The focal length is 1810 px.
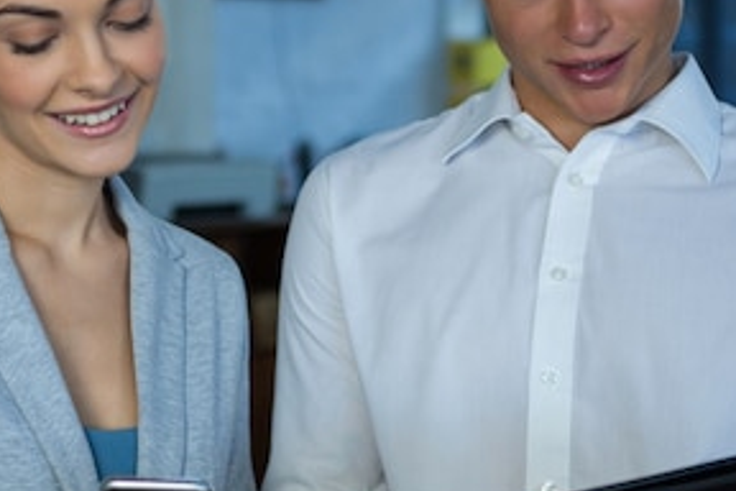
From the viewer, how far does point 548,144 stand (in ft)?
5.32

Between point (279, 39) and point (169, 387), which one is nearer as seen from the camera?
point (169, 387)

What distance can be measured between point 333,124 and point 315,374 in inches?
523

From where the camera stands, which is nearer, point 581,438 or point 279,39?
point 581,438

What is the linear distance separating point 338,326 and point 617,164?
0.29m

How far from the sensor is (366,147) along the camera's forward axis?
67.1 inches

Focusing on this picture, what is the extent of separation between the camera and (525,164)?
1.63 metres

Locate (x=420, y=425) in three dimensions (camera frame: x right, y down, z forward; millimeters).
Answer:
(46, 158, 1586)

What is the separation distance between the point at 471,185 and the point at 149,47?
1.04 feet

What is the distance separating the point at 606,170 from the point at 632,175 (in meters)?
0.02

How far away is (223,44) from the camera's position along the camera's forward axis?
14.1m

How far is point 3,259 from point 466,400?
0.42m

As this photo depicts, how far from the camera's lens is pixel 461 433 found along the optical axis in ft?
5.15

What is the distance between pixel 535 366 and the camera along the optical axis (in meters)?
1.55

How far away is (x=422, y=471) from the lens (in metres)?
1.59

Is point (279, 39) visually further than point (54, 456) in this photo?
Yes

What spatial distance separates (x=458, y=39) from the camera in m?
15.4

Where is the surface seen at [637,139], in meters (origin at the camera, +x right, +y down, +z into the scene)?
(0.24, -0.09, 1.59)

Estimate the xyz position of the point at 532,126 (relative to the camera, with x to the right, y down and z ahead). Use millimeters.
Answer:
(148, -107, 1628)

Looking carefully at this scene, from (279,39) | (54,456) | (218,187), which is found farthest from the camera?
(279,39)

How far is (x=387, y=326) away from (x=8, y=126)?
1.24 ft

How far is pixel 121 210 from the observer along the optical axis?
1.72 metres

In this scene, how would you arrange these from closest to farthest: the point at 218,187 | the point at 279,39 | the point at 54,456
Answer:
the point at 54,456
the point at 218,187
the point at 279,39
